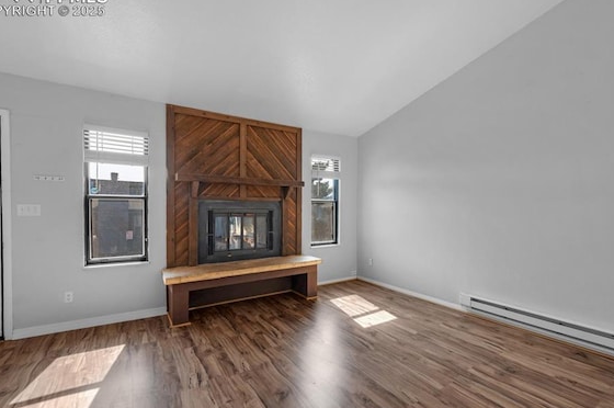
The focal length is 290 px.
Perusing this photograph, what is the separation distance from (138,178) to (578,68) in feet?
15.9

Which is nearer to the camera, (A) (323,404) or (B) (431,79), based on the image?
(A) (323,404)

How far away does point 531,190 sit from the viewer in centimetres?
298

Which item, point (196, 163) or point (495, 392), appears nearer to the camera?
point (495, 392)

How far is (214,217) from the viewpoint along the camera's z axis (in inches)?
157

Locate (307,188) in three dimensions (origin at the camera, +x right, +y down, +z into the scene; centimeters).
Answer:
(3, -26, 477)

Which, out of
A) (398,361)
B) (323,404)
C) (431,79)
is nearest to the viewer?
(323,404)

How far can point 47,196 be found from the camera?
10.3ft

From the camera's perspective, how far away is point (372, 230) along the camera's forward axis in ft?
16.2

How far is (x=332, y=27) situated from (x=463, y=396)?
11.0 feet

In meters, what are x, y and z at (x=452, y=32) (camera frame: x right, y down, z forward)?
(1.59, -1.86, 3.09)

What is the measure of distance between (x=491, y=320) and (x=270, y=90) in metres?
3.88

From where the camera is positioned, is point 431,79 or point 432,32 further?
point 431,79

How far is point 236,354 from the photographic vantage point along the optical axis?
258 cm

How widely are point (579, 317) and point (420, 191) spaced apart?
2.21 metres

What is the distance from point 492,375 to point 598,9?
3421 mm

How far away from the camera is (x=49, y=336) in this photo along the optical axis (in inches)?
120

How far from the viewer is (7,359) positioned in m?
2.58

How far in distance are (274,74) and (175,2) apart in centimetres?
119

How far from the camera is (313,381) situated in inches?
85.1

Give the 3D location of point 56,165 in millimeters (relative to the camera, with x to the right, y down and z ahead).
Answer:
(-2626, -404, 3173)

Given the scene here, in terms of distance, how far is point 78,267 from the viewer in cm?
323

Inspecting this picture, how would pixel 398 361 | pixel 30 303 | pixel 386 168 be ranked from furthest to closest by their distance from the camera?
pixel 386 168 → pixel 30 303 → pixel 398 361
